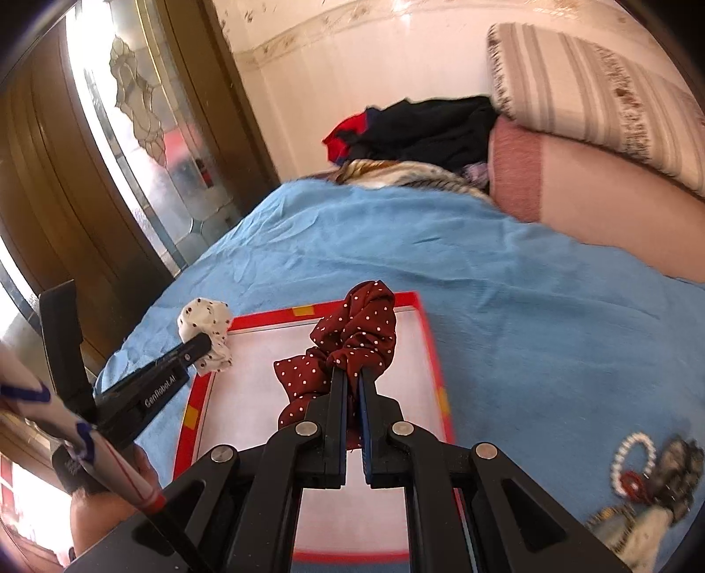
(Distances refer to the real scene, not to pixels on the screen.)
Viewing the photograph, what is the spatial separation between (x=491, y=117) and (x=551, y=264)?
1.233 feet

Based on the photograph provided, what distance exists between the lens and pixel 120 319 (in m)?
0.652

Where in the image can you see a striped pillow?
[586,97]

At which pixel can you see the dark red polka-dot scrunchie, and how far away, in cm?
(353,335), 13.3 cm

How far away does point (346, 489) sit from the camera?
190mm

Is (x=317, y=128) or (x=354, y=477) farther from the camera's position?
(x=317, y=128)

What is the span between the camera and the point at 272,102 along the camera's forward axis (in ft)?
2.787

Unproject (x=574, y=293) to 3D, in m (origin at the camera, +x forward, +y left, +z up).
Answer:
(0.265, -0.300, 0.014)

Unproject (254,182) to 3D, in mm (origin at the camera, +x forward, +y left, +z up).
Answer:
(979, 380, 498)

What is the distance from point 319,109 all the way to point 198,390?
0.968 meters

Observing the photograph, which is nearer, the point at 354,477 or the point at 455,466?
the point at 455,466

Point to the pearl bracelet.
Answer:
[635,459]

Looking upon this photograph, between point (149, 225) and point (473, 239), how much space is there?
91.2 cm

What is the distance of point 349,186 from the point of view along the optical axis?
21.79 inches

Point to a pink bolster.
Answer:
[595, 194]

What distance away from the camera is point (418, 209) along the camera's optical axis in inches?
18.07

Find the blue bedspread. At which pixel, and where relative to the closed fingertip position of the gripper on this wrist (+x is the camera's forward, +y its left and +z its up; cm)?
(529,309), offset (14.4, -21.8, 3.1)

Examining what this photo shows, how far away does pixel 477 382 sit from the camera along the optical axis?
0.237 meters

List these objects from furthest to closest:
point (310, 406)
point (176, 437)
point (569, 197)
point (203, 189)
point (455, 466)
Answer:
point (203, 189)
point (569, 197)
point (176, 437)
point (310, 406)
point (455, 466)

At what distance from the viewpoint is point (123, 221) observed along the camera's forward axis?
0.593 m

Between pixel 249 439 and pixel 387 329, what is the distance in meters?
0.201

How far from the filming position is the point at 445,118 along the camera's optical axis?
0.494 meters
